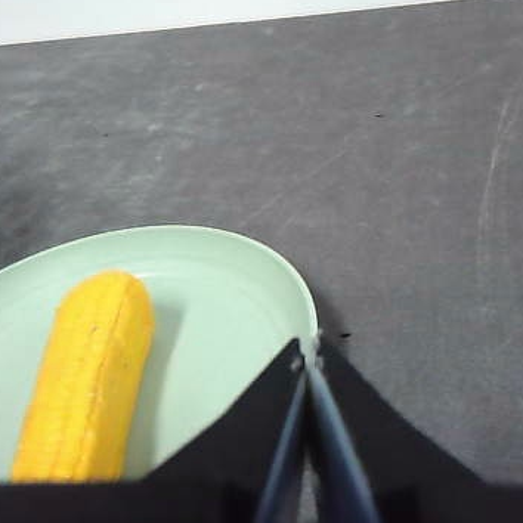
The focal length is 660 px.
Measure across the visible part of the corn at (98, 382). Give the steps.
True size ≈ 3.9 cm
Opposite edges: (40, 370), (136, 391)
Size in the image = √((136 - 40)² + (391 - 370)²) = 98 px
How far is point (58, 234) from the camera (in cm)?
42.4
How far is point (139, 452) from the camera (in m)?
0.266
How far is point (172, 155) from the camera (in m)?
0.497
